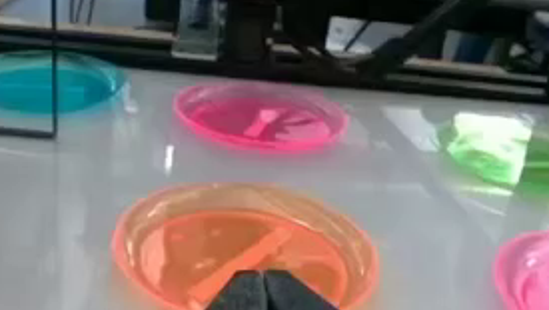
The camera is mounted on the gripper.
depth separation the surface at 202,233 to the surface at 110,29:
15.2 inches.
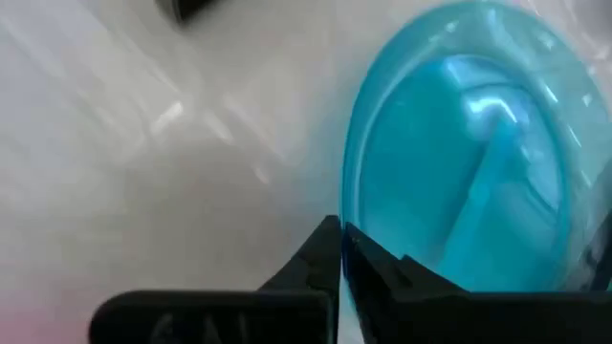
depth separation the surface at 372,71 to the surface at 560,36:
1.6 inches.
